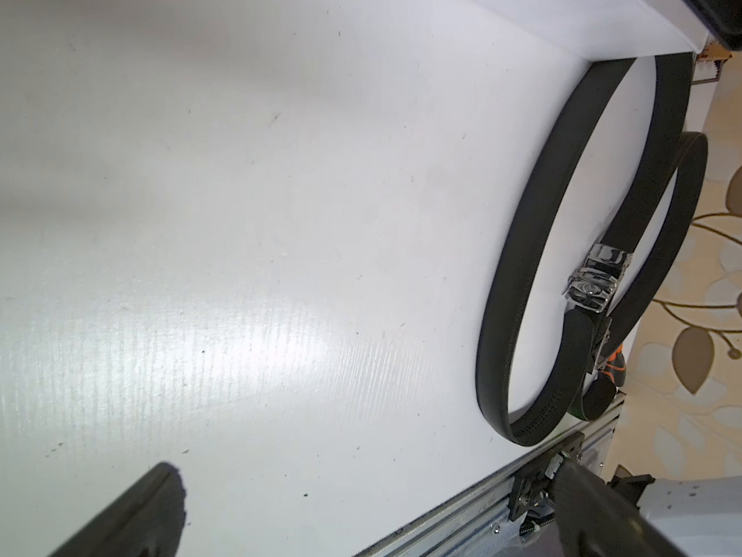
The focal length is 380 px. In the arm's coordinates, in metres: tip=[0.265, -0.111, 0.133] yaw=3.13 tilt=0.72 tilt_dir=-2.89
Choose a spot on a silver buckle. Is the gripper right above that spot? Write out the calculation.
Silver buckle: pixel (591, 278)
Going straight down, the gripper lands at: (211, 321)
Gap right in the image ≈ 0.400 m
Gap up in the image ≈ -0.057 m, ignoring height (the point only appears above the landing spot because of the viewpoint)
Image right, in the arm's axes = (cos(yaw), sin(yaw)) = (cos(3.13), sin(3.13)) = (-1.000, 0.012)
Image up, in the arm's axes = (-sin(yaw), cos(yaw)) = (-0.012, -1.000)
Move = gap right × image right + gap up × image up = 0.400 × (-1.000, 0.012) + (-0.057) × (-0.012, -1.000) = (-0.399, 0.062) m
New position = tip + move = (0.265, -0.111) + (-0.399, 0.062) = (-0.134, -0.049) m
Distance to move = √((-0.399)² + 0.062²) = 0.404 m
Lined up (within 0.02 m)? 0.404 ≥ 0.02, so no
